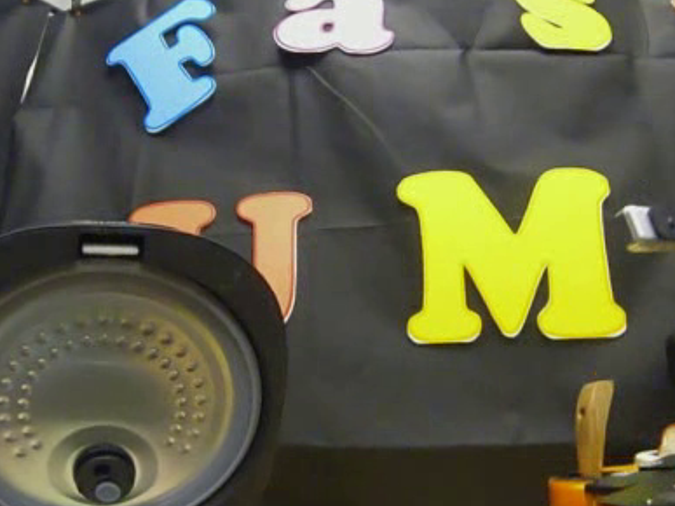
Taking depth into account, what's the distance between pixel x=89, y=248 and pixel x=485, y=342? Answer in m.

0.627

Taking depth into account, what's the distance between pixel x=473, y=245 and pixel x=340, y=491? Answer in m.

0.449

Taking depth into account, what's the distance between pixel x=245, y=438 and pixel x=484, y=471? Answer in m.

0.533

What is the distance between the camera and pixel x=473, y=245? Answer in m.

0.805

Camera distance of pixel x=89, y=248? Answer in m.

0.253

What's the difference between how far pixel x=340, y=491 is and how far pixel x=245, y=438 is from the camera? Answer in m.

0.408

What distance is pixel x=484, y=471 from the camera at? Answer in m.

0.722

